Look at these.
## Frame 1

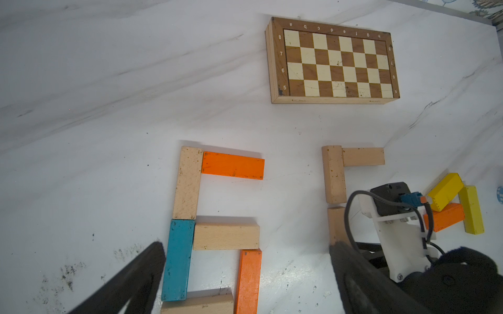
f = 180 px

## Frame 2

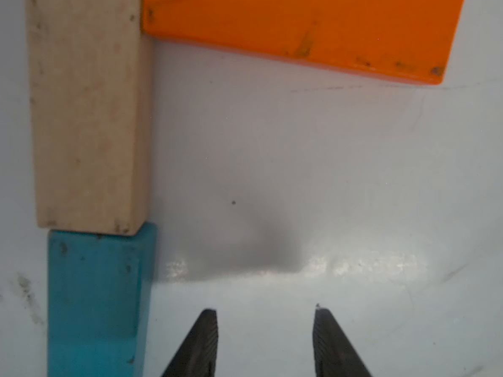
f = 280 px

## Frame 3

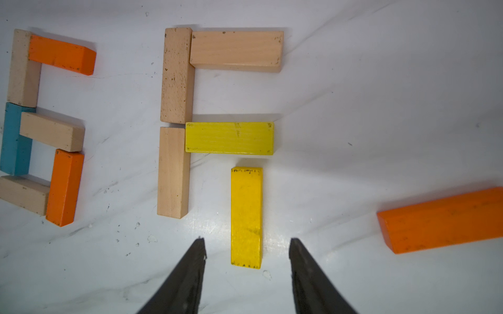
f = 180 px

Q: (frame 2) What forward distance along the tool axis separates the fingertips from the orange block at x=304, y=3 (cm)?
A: About 2.8cm.
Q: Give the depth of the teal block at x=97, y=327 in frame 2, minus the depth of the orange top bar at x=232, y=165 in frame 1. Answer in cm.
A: -15.5cm.
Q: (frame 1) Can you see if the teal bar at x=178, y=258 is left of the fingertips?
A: Yes.
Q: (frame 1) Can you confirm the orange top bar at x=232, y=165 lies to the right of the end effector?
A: No.
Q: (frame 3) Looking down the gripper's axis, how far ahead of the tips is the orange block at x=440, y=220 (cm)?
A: About 3.7cm.
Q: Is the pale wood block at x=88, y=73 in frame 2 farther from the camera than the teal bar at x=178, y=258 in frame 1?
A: No.
